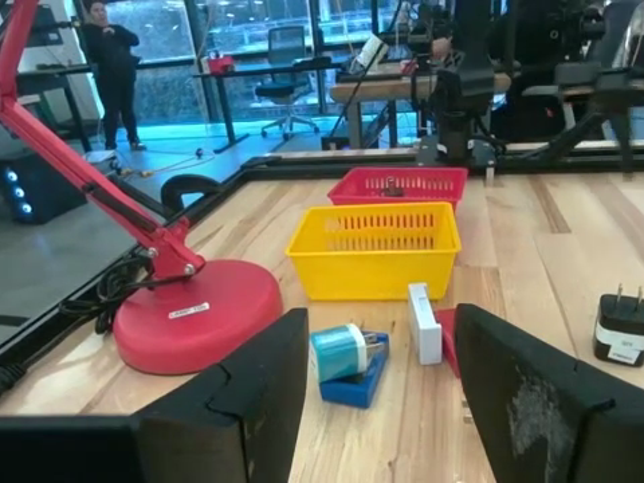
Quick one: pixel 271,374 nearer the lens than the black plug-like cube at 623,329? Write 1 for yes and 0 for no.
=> 1
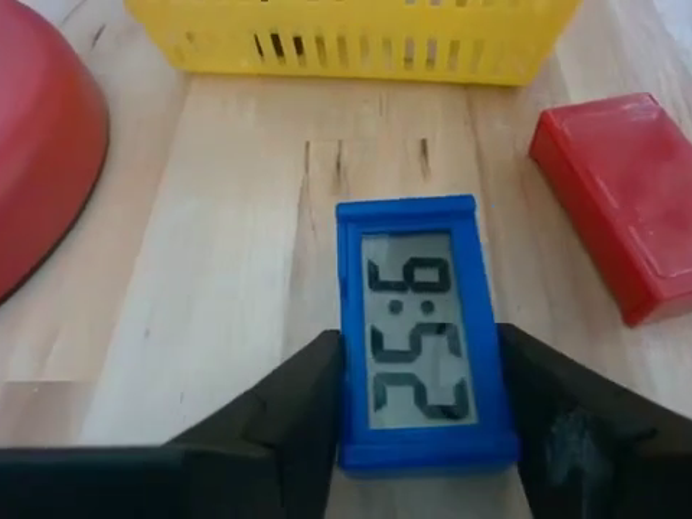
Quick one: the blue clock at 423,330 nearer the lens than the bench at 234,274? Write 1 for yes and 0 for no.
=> 1
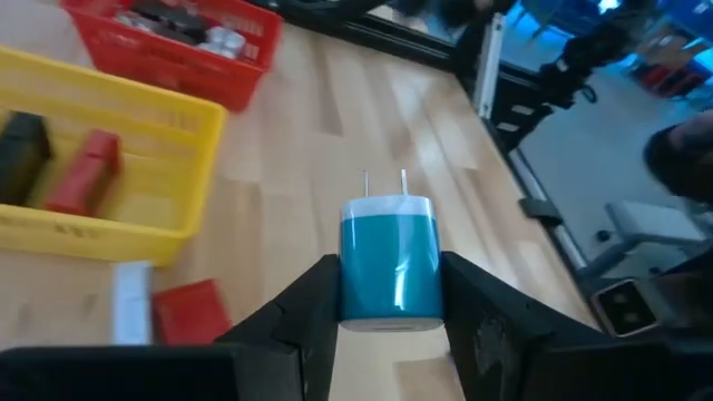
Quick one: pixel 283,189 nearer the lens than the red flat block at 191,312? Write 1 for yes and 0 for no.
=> 0
